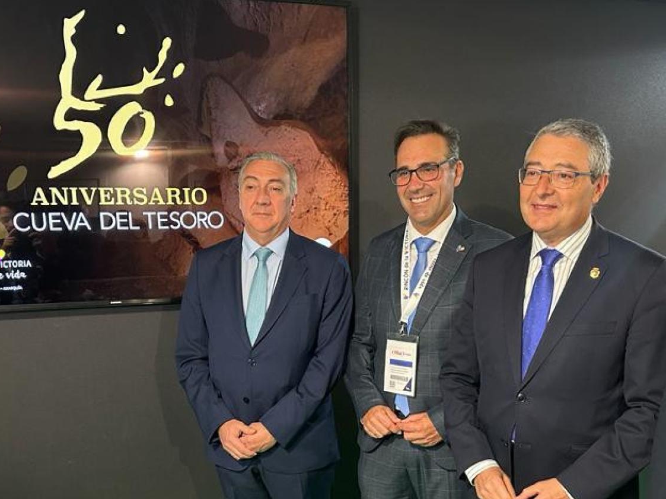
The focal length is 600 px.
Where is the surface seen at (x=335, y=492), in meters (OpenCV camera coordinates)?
(0.01, 1.14, 2.82)

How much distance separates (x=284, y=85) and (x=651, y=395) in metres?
1.88

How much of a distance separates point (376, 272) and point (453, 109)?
1155 mm

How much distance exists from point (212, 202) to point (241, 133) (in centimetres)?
33

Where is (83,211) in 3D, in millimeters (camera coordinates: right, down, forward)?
(-1017, -153, 2517)

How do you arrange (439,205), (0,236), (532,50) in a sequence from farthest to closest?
1. (532,50)
2. (0,236)
3. (439,205)

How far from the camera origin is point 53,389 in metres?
2.58

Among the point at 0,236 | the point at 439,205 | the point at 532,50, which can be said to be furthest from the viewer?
the point at 532,50

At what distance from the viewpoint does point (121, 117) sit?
99.9 inches

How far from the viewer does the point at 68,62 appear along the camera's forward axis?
248cm

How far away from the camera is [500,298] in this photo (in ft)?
5.75

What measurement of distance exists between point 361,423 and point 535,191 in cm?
96

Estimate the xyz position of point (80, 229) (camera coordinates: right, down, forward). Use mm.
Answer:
(-1028, -83, 2515)

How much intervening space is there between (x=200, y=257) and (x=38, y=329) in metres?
0.83

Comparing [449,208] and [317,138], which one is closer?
[449,208]

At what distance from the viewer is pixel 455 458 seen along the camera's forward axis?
5.76ft

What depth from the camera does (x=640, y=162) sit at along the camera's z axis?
10.3ft

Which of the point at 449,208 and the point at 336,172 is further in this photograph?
the point at 336,172

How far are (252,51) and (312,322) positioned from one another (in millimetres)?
1249

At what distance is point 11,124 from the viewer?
244cm

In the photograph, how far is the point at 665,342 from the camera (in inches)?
61.9

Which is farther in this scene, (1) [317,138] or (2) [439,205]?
(1) [317,138]

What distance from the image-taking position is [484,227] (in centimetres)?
209
